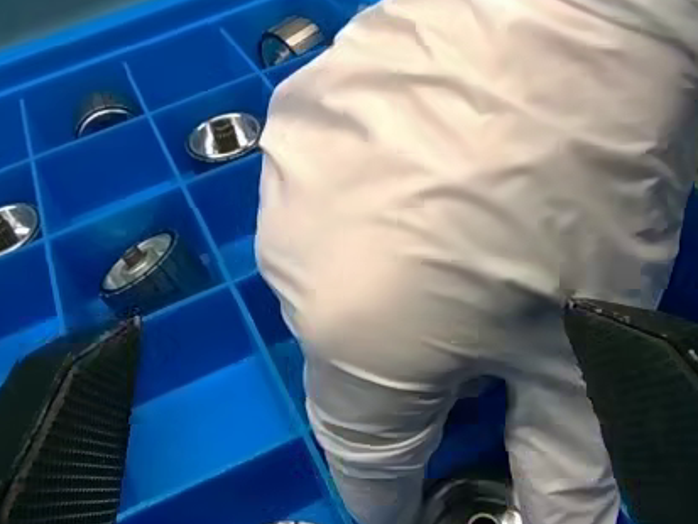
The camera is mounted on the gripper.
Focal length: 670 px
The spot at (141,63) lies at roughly 32.0 cm from the camera.
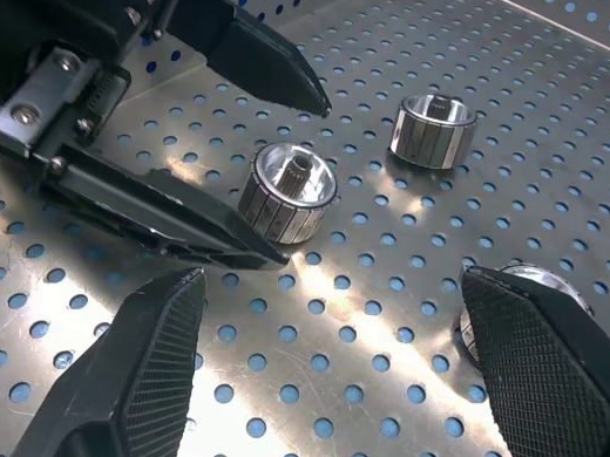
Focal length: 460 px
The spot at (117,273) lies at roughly 17.1 cm from the camera.
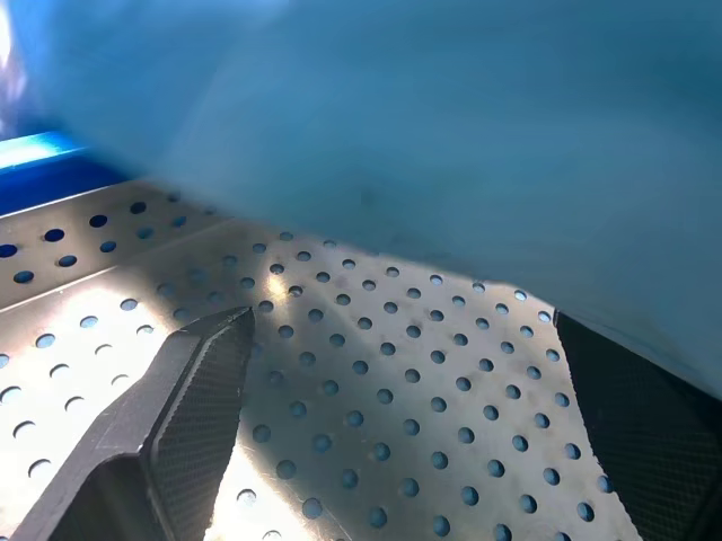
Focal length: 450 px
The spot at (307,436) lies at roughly 16.2 cm from the camera.
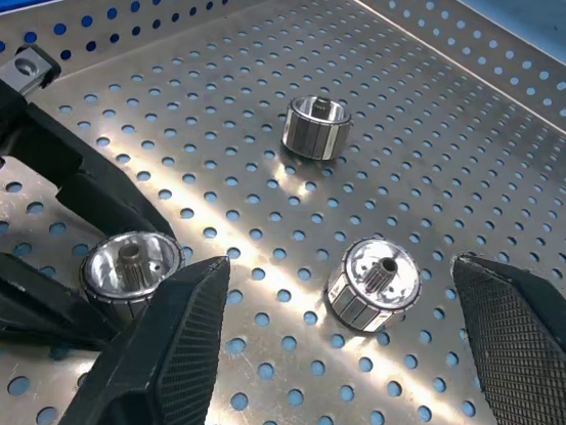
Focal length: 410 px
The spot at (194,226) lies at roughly 19.5 cm from the camera.
